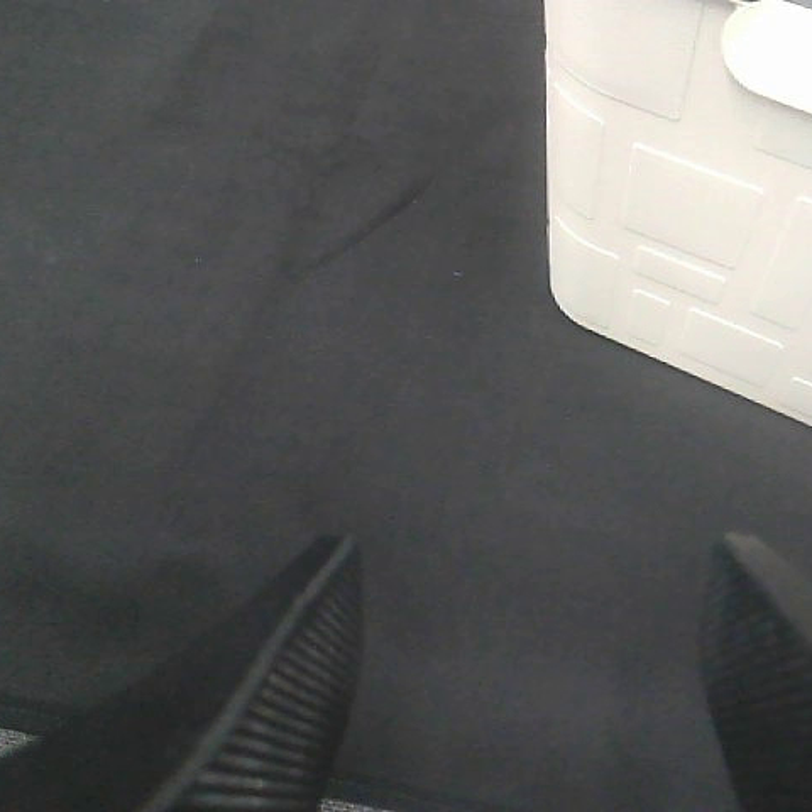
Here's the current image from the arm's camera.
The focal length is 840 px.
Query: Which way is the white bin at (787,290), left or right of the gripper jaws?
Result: right
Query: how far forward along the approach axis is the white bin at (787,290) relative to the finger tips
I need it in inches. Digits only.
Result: 7.5
